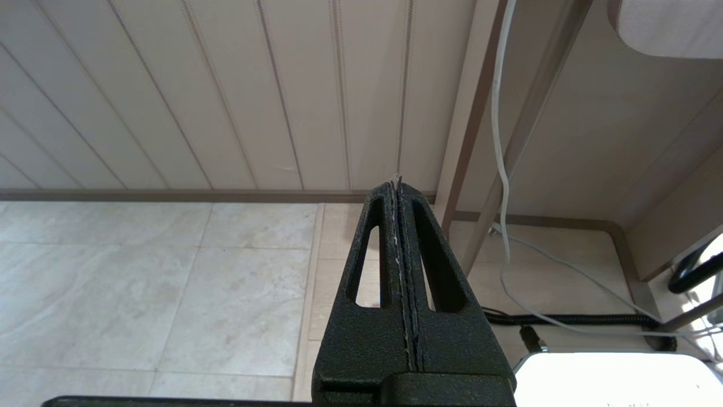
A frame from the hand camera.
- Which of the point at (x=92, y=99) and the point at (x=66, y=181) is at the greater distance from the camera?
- The point at (x=66, y=181).
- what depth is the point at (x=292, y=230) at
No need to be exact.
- 95 cm.
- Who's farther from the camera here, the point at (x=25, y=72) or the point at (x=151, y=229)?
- The point at (x=151, y=229).
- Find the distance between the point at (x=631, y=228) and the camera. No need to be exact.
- 89 cm.
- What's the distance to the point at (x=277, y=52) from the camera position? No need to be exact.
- 66 cm.
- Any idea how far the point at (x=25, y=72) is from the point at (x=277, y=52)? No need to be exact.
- 50 cm.
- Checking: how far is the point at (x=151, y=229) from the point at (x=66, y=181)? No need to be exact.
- 27 cm.
